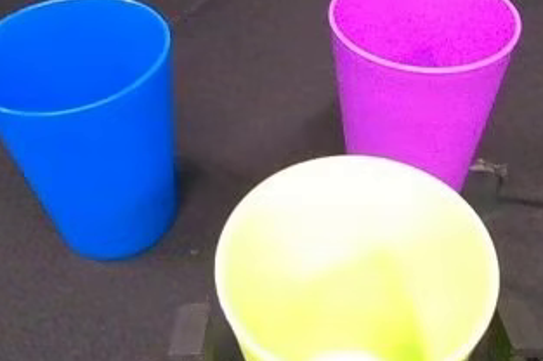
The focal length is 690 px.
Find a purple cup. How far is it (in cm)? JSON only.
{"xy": [424, 37], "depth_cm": 26.6}
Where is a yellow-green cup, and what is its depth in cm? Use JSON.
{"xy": [358, 266], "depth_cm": 18.3}
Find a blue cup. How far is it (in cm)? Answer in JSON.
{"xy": [68, 75], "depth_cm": 25.1}
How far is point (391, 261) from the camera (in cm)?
18.0
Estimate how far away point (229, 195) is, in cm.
28.0
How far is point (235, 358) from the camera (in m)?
0.23
